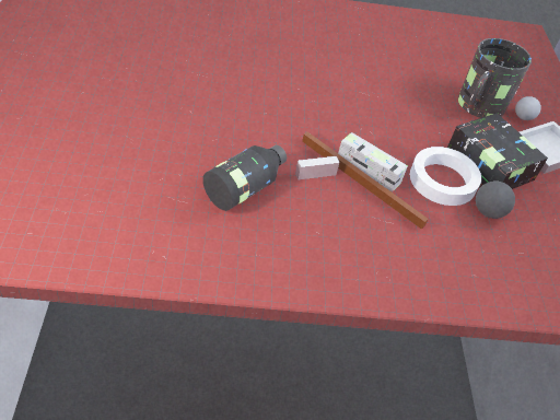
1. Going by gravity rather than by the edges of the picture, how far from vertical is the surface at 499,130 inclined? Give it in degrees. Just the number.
90
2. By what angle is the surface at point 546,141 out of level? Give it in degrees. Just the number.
0
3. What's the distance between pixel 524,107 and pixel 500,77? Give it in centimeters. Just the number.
9
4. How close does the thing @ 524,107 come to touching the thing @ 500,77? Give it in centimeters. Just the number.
1
